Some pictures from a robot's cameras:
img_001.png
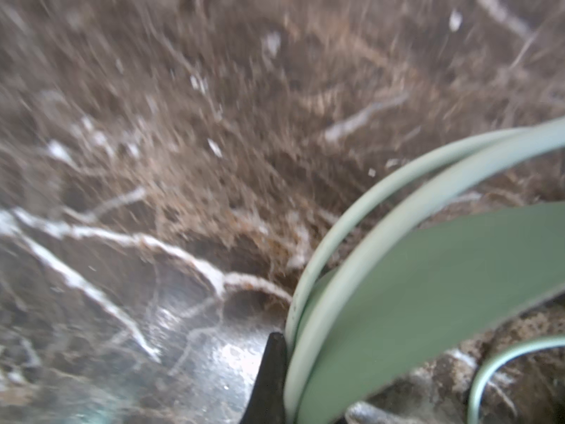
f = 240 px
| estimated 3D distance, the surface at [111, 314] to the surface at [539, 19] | 9.3 inches. |
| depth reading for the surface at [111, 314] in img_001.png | 4.5 inches. |
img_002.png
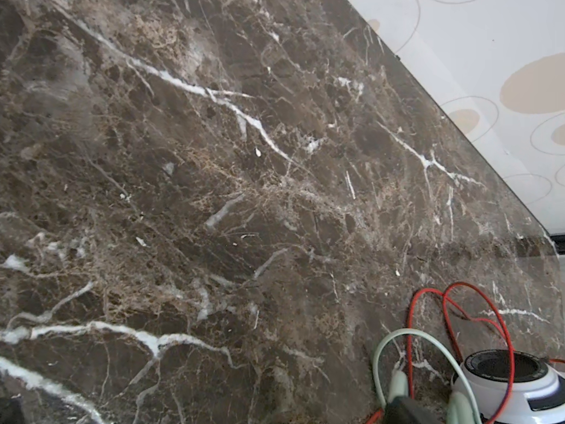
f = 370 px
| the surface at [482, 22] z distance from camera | 19.2 inches. |
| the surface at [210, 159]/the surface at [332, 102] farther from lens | The surface at [332, 102]. |
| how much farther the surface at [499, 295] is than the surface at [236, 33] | 11.8 inches. |
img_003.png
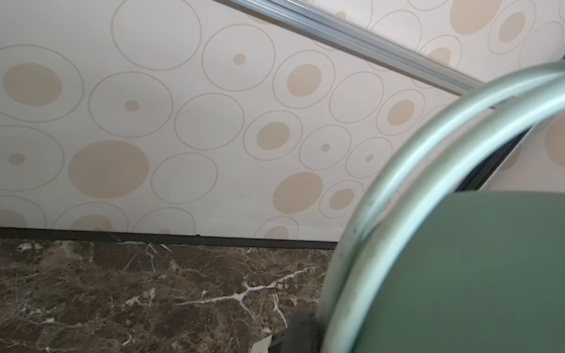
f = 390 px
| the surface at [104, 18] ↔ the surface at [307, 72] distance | 11.1 inches. |
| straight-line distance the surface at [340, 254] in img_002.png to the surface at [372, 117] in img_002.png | 6.1 inches. |
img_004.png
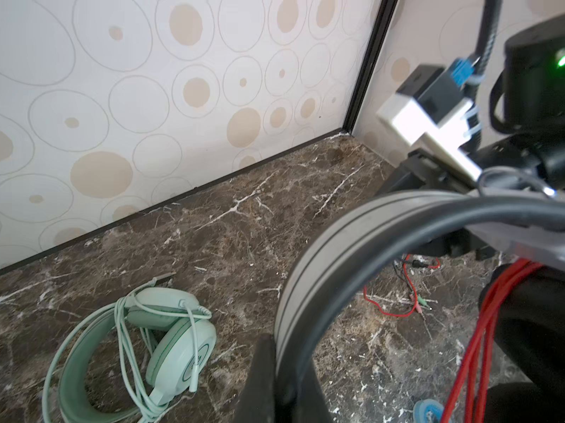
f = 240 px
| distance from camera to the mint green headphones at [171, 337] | 12.4 inches. |
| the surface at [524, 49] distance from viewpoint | 6.8 inches. |
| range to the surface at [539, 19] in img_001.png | 4.1 inches. |
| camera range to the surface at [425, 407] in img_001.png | 4.6 inches. |
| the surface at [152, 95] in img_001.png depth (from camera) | 4.3 inches. |
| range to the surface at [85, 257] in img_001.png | 4.5 inches. |
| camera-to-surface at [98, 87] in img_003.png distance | 20.6 inches. |
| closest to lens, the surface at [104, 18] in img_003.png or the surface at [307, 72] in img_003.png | The surface at [104, 18] in img_003.png. |
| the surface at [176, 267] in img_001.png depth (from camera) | 4.5 inches. |
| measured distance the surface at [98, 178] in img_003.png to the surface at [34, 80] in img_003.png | 6.6 inches. |
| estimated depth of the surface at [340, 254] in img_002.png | 13.7 inches. |
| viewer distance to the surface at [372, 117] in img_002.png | 16.6 inches. |
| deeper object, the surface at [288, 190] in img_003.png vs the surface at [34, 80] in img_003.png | The surface at [288, 190] in img_003.png. |
